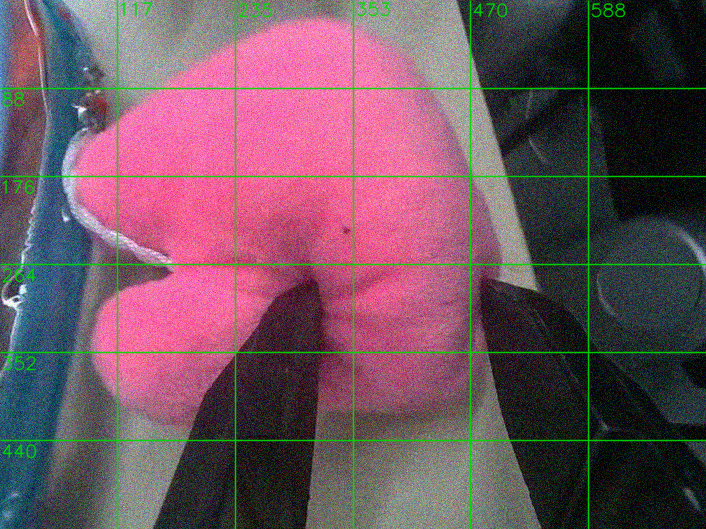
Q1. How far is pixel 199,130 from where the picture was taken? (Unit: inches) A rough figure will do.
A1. It's roughly 4 inches from the lens.

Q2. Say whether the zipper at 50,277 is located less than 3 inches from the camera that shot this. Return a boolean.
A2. false

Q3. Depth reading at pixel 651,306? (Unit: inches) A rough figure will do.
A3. 11 inches from the camera.

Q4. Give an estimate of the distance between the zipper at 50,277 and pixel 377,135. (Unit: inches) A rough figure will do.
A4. Best guess: 3 inches.

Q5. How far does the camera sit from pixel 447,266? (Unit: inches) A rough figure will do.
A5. Somewhere near 3 inches.

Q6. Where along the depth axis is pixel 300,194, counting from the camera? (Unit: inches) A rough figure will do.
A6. Around 3 inches.

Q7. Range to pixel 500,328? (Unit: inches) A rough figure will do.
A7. Roughly 3 inches from the viewpoint.

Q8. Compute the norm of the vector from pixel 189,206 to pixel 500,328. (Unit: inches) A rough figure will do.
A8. Somewhere around 3 inches.

